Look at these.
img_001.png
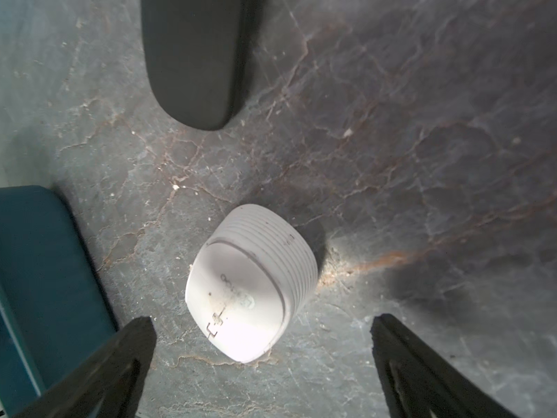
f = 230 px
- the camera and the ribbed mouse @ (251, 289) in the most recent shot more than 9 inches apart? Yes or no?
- No.
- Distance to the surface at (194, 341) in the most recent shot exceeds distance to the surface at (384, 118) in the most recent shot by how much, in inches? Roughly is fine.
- 3 inches.
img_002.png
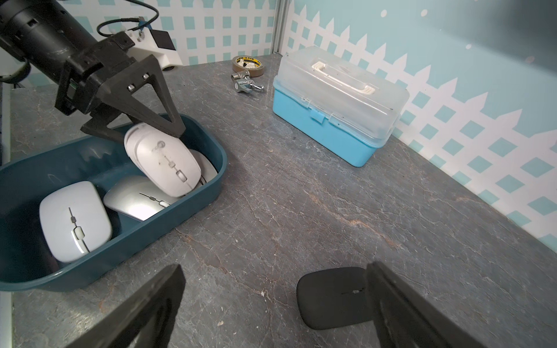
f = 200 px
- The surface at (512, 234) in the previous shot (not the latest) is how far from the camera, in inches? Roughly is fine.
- 4 inches.
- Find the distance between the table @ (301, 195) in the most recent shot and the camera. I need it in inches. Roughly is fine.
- 14 inches.
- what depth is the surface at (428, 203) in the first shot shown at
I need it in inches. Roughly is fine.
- 4 inches.
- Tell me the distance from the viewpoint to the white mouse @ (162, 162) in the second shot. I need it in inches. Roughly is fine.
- 10 inches.
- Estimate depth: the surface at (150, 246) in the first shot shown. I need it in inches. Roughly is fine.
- 7 inches.
